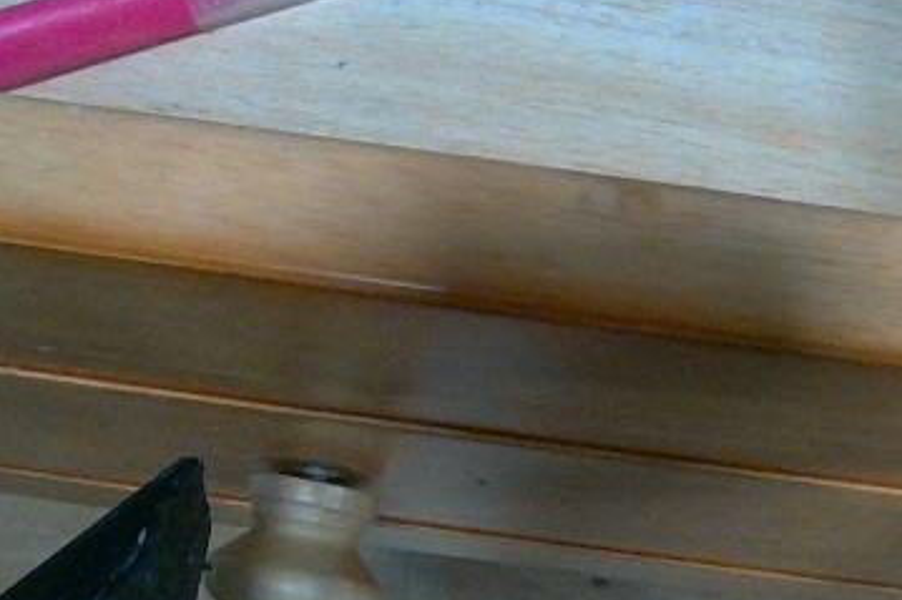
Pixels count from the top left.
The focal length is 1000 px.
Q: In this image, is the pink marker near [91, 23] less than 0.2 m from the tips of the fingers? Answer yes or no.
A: yes
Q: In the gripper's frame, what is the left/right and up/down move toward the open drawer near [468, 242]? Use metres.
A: left by 0.012 / up by 0.034
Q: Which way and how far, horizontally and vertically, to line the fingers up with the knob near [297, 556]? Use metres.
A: left by 0.034 / down by 0.017
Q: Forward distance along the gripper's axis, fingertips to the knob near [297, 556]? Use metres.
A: 0.006
